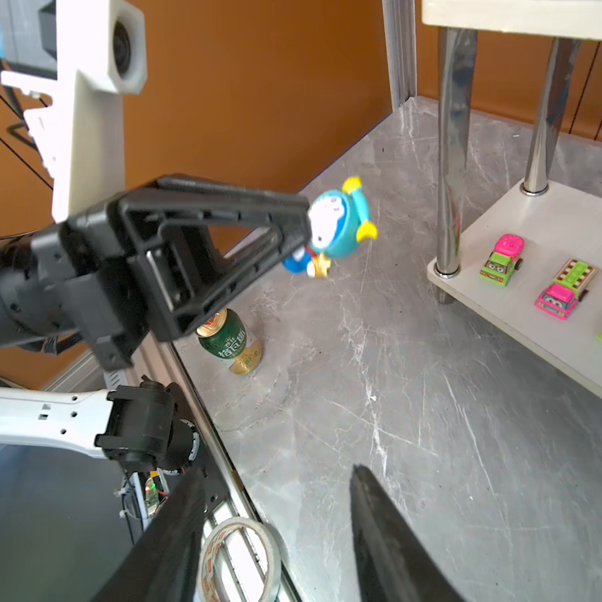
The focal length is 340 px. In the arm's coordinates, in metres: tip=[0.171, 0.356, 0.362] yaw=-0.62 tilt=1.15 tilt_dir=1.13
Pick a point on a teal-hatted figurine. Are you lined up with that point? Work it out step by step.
Teal-hatted figurine: at (339, 218)
Where the gripper would land if lowered vertically: (397, 551)
Gap right in the picture ~ 0.026 m (as if seen from straight overhead; perspective puts the point's pixel left of the landing spot)
Gap up in the picture ~ 0.096 m
Picture right, in the arm's axes = (cos(yaw), sin(yaw)) = (cos(-0.62), sin(-0.62)) = (0.814, -0.581)
Picture up, in the arm's axes = (-sin(yaw), cos(yaw)) = (0.581, 0.814)
Move = gap right * picture right + gap up * picture up = 0.026 * (0.814, -0.581) + 0.096 * (0.581, 0.814) = (0.077, 0.063) m
Goal = tip + move = (0.171, 0.356) + (0.077, 0.063) = (0.248, 0.419) m
Distance to move = sqrt(0.077**2 + 0.063**2) = 0.099 m
Lined up (within 0.02 m)? 0.099 >= 0.02, so no
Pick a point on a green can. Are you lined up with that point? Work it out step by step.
Green can: at (229, 341)
Where the gripper would land if lowered vertically: (397, 551)
Gap right in the picture ~ -0.169 m
Gap up in the picture ~ 0.212 m
Picture right, in the arm's axes = (cos(yaw), sin(yaw)) = (cos(-0.62), sin(-0.62)) = (0.814, -0.581)
Picture up, in the arm's axes = (-sin(yaw), cos(yaw)) = (0.581, 0.814)
Move = gap right * picture right + gap up * picture up = -0.169 * (0.814, -0.581) + 0.212 * (0.581, 0.814) = (-0.014, 0.271) m
Goal = tip + move = (0.171, 0.356) + (-0.014, 0.271) = (0.157, 0.627) m
Distance to move = sqrt((-0.014)**2 + 0.271**2) = 0.271 m
Lined up (within 0.02 m)? 0.271 >= 0.02, so no
